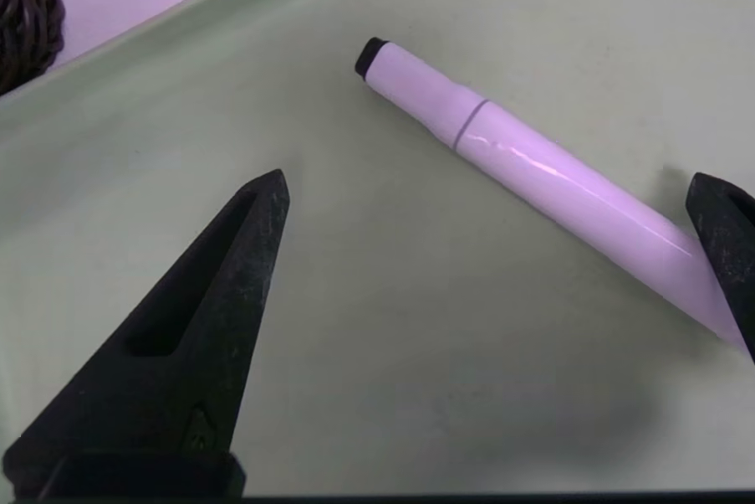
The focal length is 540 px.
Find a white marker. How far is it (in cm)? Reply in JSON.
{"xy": [532, 170], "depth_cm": 13.1}
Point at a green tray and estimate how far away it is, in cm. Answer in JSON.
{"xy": [123, 110], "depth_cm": 18.0}
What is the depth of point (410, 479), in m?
0.149
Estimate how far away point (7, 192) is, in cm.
19.1
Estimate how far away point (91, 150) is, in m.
0.183
